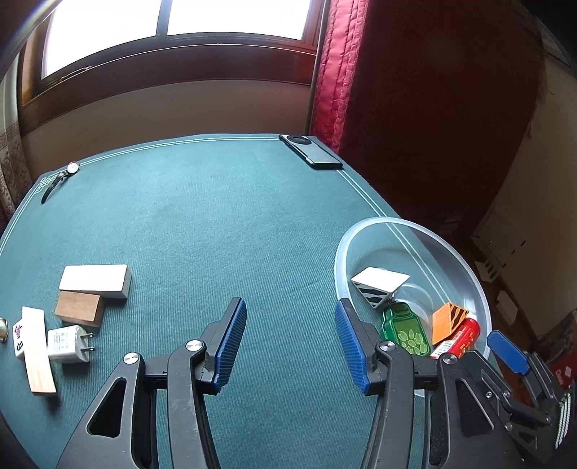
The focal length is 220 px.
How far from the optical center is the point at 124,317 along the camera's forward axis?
152 millimetres

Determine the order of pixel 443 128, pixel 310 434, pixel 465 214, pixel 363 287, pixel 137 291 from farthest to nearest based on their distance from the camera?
pixel 465 214 → pixel 443 128 → pixel 363 287 → pixel 137 291 → pixel 310 434

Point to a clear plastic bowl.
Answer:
(465, 267)

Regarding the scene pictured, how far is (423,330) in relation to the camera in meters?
0.177

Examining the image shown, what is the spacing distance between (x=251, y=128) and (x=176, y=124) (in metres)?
0.233

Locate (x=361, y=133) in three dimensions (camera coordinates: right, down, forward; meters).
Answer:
(0.171, -0.261, 0.456)

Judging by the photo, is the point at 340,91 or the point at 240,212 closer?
the point at 240,212

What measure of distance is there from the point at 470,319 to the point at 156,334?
32.8cm

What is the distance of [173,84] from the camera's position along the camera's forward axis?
0.432 metres

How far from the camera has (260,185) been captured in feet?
1.066

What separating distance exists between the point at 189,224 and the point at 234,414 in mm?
205

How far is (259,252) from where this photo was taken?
235mm

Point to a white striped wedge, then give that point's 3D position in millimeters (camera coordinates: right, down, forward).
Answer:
(379, 283), at (87, 37, 199)

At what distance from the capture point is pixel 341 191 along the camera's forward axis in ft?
1.182

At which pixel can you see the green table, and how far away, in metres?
[216, 216], 0.260 metres

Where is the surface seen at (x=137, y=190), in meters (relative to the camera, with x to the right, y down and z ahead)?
(-0.227, -0.081, 0.270)

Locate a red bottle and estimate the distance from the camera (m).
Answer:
(463, 337), 0.163 m

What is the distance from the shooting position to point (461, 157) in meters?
0.652

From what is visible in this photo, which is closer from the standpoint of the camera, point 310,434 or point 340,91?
point 310,434

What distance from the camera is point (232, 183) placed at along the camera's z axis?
1.032 feet

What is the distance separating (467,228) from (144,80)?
1959mm

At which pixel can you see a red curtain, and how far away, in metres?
(397, 90), 0.389 metres

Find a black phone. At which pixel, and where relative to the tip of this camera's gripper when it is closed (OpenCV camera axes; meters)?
[312,151], offset (0.050, -0.230, 0.306)
